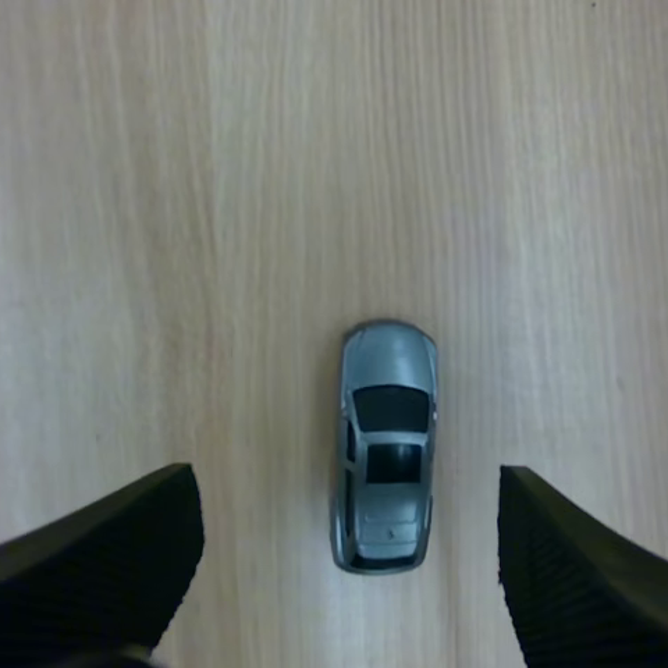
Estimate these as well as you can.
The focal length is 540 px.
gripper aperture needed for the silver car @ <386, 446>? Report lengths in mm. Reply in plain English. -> The real width of the silver car @ <386, 446> is roughly 24 millimetres.
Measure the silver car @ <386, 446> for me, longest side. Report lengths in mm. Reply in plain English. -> Tip to tip, the silver car @ <386, 446> measures about 64 millimetres.
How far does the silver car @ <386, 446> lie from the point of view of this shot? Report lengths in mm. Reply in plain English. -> The photo places the silver car @ <386, 446> at a depth of 134 millimetres.
